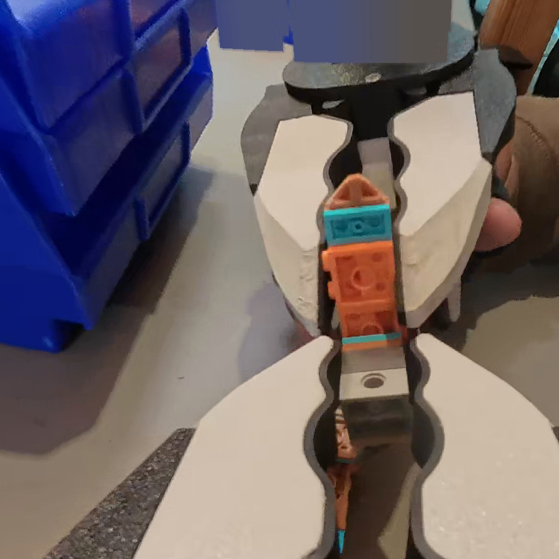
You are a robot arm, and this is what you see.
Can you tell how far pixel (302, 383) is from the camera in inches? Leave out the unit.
4.1
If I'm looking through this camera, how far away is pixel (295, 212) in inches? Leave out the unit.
6.0
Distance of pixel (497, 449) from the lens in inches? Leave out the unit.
3.1
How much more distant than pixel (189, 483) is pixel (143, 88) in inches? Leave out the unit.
5.9
